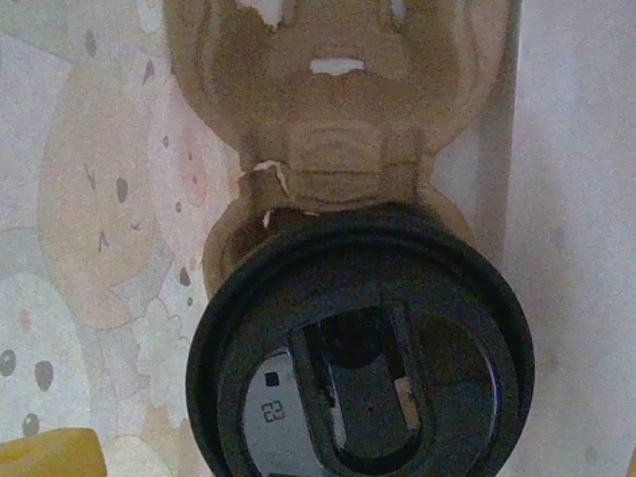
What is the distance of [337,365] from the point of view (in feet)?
0.399

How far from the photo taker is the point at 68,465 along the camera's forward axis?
0.282 feet

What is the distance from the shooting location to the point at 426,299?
0.379ft

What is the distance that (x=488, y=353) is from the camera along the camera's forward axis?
0.117m
